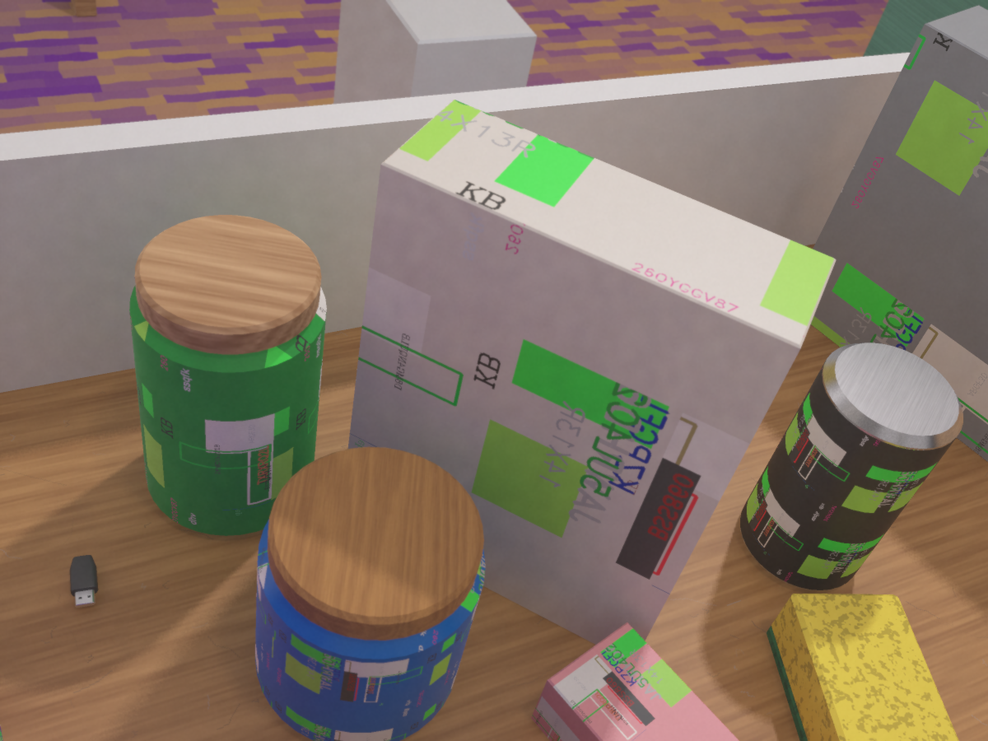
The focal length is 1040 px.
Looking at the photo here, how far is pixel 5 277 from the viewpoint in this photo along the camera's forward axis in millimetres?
491

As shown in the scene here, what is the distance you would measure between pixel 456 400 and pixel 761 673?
20.6 centimetres

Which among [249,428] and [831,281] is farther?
[831,281]

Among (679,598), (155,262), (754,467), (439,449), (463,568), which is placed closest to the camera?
(463,568)

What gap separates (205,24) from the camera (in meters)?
2.219

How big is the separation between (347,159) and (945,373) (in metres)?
0.378

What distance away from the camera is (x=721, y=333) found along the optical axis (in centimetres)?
35.5

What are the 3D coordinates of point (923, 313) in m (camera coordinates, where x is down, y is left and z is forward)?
(-0.034, -0.258, 0.627)

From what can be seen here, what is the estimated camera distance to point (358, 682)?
0.394 m

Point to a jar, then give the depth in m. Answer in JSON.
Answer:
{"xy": [365, 594], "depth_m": 0.377}

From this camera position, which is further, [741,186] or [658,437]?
[741,186]

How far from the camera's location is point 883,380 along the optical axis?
478 millimetres

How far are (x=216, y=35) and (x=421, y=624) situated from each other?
2.058 meters

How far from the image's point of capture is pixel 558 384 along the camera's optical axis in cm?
40.3

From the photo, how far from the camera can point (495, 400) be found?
1.392 feet

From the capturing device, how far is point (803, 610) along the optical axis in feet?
1.595

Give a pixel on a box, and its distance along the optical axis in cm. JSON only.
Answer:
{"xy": [571, 356], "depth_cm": 39.2}

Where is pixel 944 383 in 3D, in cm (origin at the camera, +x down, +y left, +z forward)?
(0.6, -20.9, 48.4)

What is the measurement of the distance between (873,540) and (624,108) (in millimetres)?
267
